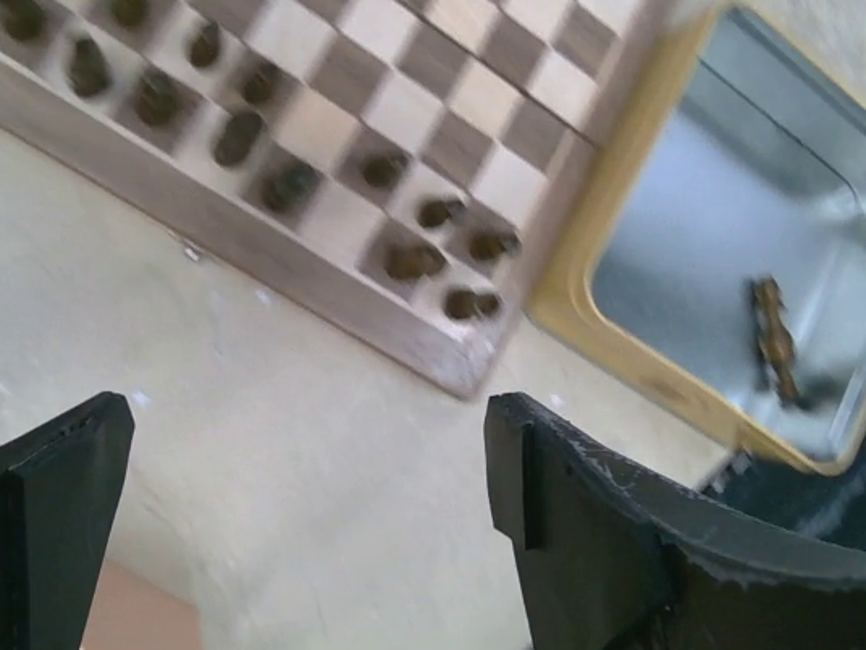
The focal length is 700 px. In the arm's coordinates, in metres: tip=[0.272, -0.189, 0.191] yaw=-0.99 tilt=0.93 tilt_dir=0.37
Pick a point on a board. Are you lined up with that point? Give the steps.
Board: pixel (449, 16)
Spot straight below the gripper: (227, 372)
Offset right in the image ≈ 0.098 m
Offset up in the image ≈ 0.167 m
Image right, in the arm's axes = (cos(yaw), sin(yaw)) = (cos(-0.99), sin(-0.99)) = (0.549, -0.836)
Image up, in the arm's axes = (-sin(yaw), cos(yaw)) = (0.836, 0.549)
Move = offset right × image right + offset up × image up = 0.098 × (0.549, -0.836) + 0.167 × (0.836, 0.549) = (0.193, 0.010) m
New position = tip + move = (0.272, -0.189) + (0.193, 0.010) = (0.465, -0.179) m
Distance to move = √(0.193² + 0.010²) = 0.193 m
Lined up (within 0.02 m)? 0.193 ≥ 0.02, so no
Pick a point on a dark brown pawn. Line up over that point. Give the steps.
Dark brown pawn: pixel (244, 126)
Spot straight below the gripper: (227, 372)
Offset right in the image ≈ 0.002 m
Offset up in the image ≈ 0.105 m
Image right, in the arm's axes = (cos(yaw), sin(yaw)) = (cos(-0.99), sin(-0.99)) = (0.549, -0.836)
Image up, in the arm's axes = (-sin(yaw), cos(yaw)) = (0.836, 0.549)
Move = offset right × image right + offset up × image up = 0.002 × (0.549, -0.836) + 0.105 × (0.836, 0.549) = (0.089, 0.056) m
New position = tip + move = (0.272, -0.189) + (0.089, 0.056) = (0.361, -0.133) m
Distance to move = √(0.089² + 0.056²) = 0.105 m
Lined up to begin with (within 0.02 m)? 0.105 ≥ 0.02, so no
